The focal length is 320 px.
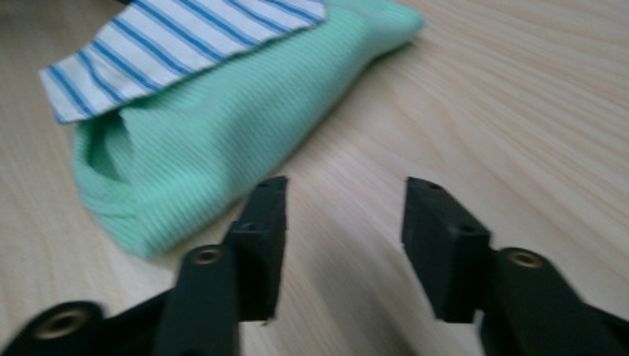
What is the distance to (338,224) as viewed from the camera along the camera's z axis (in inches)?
5.08

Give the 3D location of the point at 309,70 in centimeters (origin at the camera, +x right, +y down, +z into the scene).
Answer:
(-0.2, -4.5, 13.6)

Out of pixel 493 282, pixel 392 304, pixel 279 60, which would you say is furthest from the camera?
pixel 279 60

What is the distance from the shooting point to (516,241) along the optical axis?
0.12 m

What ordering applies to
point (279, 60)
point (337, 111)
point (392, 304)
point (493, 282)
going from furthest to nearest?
point (337, 111) → point (279, 60) → point (392, 304) → point (493, 282)

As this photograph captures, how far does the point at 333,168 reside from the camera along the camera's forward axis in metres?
0.14

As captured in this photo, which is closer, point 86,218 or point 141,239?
point 141,239

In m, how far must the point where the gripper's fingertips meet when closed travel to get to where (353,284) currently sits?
0.03

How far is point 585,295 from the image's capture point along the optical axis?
0.352ft

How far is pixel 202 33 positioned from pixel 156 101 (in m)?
0.04

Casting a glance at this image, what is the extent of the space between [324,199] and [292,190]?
1.4 centimetres

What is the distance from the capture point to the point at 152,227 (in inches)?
4.73

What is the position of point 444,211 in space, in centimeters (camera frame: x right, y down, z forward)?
(3.0, 0.8, 7.4)

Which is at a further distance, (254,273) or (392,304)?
(392,304)

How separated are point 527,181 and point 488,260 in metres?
0.08

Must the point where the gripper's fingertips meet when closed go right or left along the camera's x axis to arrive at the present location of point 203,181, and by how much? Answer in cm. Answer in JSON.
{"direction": "left", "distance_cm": 5.1}

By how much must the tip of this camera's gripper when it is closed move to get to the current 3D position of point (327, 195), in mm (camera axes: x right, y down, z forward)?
(-3, 1, 24)

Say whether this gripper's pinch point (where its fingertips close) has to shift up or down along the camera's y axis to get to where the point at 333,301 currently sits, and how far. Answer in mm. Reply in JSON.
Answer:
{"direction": "down", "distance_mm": 38}

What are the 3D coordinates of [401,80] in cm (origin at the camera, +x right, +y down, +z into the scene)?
(4.4, -4.9, 16.4)

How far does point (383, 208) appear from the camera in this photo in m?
0.13

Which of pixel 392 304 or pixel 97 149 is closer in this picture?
pixel 392 304

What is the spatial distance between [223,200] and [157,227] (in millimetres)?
26

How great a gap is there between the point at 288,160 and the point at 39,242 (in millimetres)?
114

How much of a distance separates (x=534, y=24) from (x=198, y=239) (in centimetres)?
20.5

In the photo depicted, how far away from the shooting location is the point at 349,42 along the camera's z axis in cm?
14.3

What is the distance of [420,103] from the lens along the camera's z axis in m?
0.15

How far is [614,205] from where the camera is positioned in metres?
0.12
